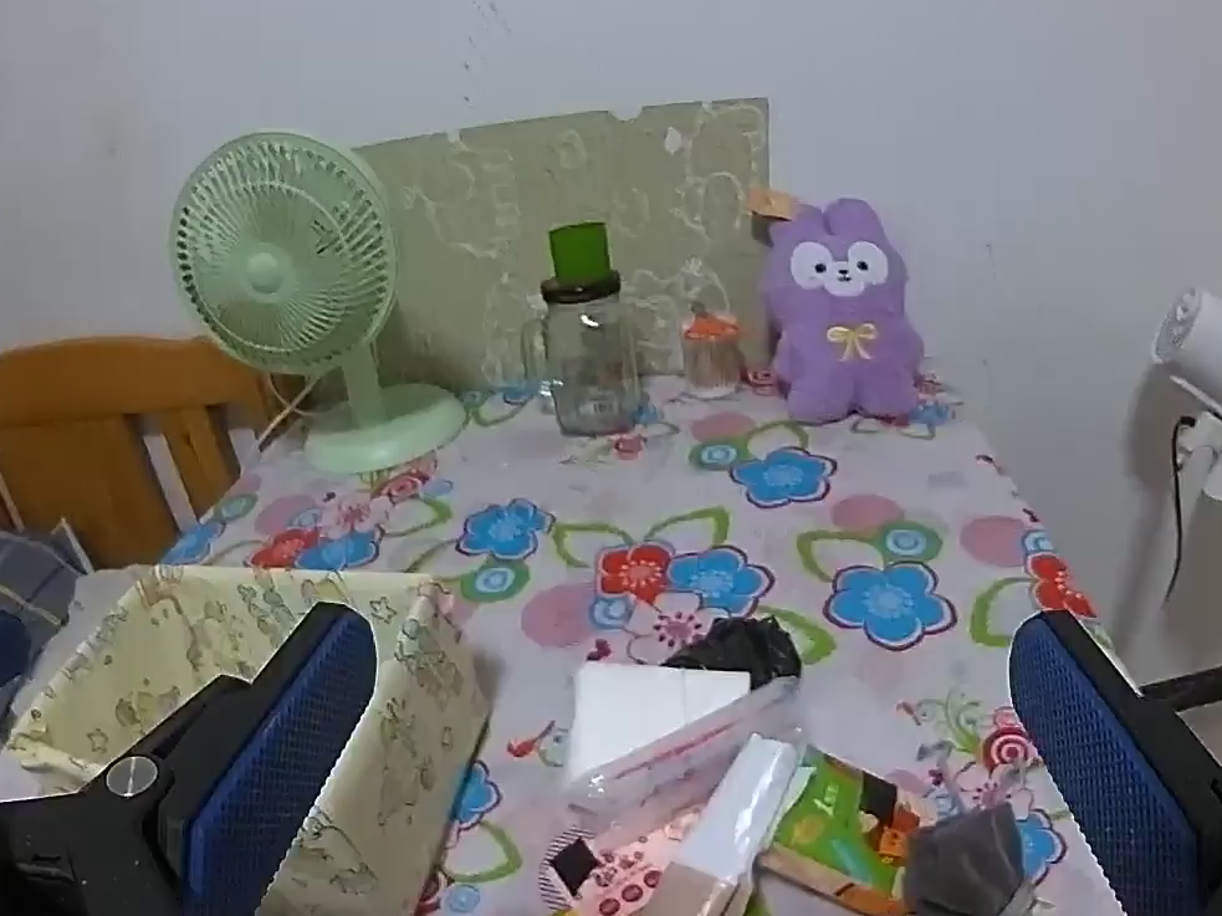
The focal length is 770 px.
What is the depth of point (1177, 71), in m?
0.682
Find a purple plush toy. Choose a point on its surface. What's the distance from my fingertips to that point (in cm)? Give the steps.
Where the fingertips would meet: pixel (697, 607), depth ≈ 12.9 cm
Purple plush toy: pixel (832, 287), depth ≈ 68.6 cm
Forward = object depth - fingertip depth = 68.6 - 12.9 = 55.7 cm
Right of the fingertips ≈ 12.7 cm
Down from the fingertips ≈ -13.5 cm
Distance = √(forward² + right² + down²) = √(55.7² + 12.7² + (-13.5)²) = 58.7 cm
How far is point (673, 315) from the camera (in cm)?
81.6
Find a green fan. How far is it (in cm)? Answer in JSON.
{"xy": [279, 225], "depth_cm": 54.3}
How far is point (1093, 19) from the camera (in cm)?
66.8
